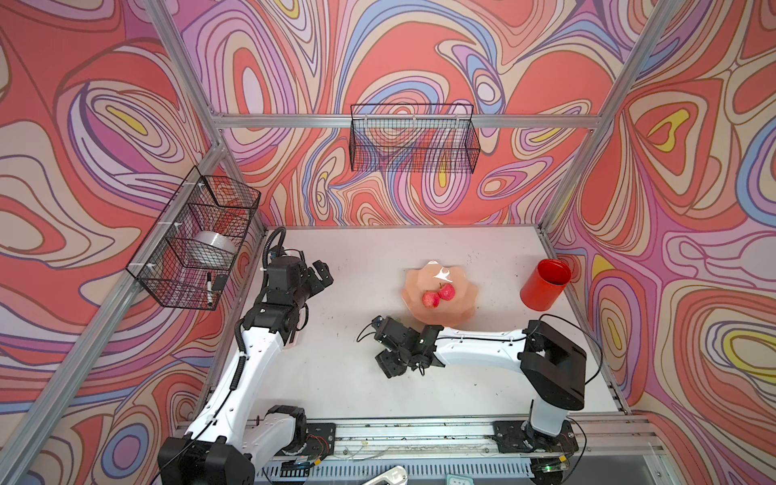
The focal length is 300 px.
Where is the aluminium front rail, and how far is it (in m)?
(609, 436), 0.773 m
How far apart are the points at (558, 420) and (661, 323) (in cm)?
41.2
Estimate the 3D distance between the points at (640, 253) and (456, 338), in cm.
60.4
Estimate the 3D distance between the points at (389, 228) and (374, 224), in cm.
6.8
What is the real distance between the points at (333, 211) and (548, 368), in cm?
97.1
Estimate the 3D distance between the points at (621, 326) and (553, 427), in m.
0.448
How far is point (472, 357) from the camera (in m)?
0.551
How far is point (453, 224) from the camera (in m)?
1.271
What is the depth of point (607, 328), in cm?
92.4
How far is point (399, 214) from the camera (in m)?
1.245
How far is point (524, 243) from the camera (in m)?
1.205
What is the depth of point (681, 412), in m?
0.691
